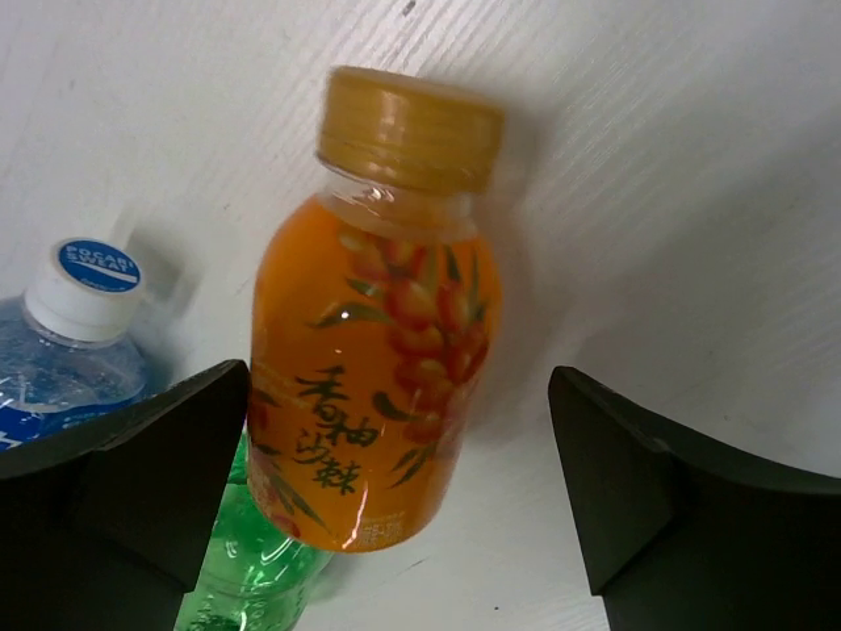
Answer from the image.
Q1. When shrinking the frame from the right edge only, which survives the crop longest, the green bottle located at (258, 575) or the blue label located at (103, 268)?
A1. the blue label

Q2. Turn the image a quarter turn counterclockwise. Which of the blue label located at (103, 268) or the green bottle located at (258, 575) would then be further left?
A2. the blue label

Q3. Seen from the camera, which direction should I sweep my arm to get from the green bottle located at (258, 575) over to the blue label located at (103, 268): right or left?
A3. left

